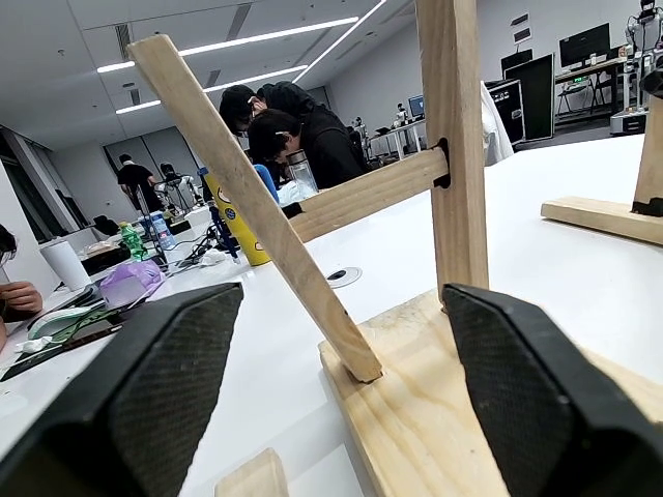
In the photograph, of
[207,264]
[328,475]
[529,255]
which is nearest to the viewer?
[328,475]

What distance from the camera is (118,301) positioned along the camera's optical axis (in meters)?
0.688

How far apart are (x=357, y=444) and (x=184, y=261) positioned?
839 mm

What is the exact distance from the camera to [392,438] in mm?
165

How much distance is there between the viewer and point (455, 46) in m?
0.182

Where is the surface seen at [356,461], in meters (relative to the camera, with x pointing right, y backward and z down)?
(0.011, -0.187, 0.113)

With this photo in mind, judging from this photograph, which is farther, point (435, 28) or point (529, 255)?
point (529, 255)

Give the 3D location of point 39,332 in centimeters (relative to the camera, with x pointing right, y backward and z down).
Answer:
(-63.2, -66.2, 13.0)

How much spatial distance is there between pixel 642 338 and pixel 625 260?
106 mm

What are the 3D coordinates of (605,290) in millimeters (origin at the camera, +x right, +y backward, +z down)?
(211, -248, 15)

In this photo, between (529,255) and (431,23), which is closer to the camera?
(431,23)

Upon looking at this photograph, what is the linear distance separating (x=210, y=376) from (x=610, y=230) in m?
0.389

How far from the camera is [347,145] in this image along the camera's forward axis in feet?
4.732

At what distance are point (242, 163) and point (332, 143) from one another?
4.460 feet

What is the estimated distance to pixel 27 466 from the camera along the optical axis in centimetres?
4.0

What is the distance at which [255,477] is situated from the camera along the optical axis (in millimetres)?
177

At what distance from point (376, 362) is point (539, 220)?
1.075 feet

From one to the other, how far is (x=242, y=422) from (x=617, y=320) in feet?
0.934

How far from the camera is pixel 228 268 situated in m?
0.704

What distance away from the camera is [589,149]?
0.598 meters

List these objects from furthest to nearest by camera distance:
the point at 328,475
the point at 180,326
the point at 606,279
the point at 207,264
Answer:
the point at 207,264 > the point at 606,279 > the point at 328,475 > the point at 180,326

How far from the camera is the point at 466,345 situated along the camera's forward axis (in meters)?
0.085
